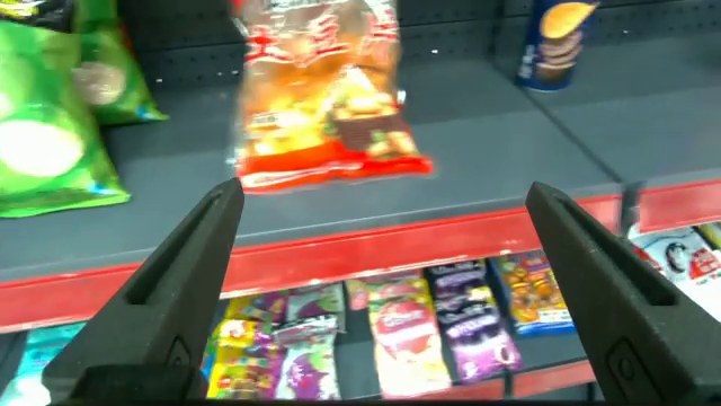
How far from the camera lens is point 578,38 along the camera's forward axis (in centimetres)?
41.4

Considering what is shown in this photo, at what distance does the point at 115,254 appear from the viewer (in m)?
0.305

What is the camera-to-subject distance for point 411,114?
43.5cm

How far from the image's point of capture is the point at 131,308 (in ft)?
0.247

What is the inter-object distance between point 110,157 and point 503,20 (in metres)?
0.519

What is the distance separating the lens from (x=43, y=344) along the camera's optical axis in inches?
25.82

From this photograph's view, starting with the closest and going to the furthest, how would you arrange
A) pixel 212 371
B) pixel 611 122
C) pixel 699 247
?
pixel 611 122, pixel 212 371, pixel 699 247

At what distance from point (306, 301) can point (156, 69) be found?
1.512 feet

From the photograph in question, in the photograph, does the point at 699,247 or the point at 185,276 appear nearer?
the point at 185,276

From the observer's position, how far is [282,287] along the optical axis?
0.313m

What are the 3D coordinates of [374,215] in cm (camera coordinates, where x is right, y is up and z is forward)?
(1.0, -0.7, 31.2)

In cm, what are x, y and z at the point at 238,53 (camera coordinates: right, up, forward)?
(-17.0, 20.9, 50.0)

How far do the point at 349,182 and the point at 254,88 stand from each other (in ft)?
0.408

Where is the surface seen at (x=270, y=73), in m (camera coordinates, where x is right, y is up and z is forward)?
(-0.084, 0.122, 0.338)

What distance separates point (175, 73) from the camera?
19.72 inches

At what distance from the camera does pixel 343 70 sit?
32.4 cm

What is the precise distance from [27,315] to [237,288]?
17.7 centimetres

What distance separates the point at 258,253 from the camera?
0.990 ft

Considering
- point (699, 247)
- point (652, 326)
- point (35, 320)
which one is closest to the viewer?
point (652, 326)

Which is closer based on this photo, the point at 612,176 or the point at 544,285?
the point at 612,176

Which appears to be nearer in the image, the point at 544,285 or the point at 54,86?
the point at 54,86

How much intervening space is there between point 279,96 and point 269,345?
47.8 cm

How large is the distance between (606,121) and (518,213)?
0.194 m
